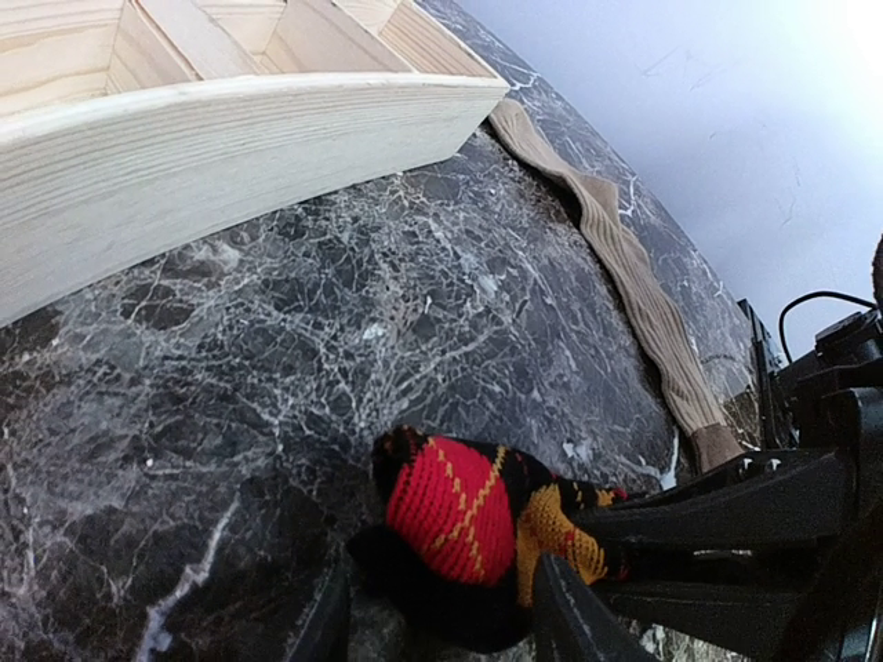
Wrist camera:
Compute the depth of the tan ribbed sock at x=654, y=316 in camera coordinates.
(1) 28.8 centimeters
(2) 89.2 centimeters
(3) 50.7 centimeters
1
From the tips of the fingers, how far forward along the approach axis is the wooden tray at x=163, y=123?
2.7 centimeters
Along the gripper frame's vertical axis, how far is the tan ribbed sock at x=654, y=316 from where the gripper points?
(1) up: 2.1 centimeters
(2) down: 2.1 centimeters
2
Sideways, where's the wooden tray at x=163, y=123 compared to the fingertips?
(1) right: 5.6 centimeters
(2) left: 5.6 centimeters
2
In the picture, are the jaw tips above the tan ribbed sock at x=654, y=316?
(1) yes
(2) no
2
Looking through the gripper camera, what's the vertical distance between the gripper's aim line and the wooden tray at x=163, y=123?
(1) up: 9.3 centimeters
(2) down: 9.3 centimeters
1
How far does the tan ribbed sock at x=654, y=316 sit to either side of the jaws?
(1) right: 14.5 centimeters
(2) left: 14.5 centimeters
1
